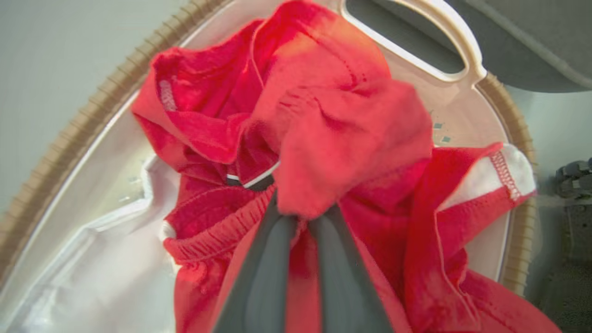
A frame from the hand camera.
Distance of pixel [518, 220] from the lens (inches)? 5.2
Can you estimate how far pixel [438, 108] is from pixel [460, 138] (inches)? 1.2
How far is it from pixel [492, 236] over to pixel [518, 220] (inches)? 0.7
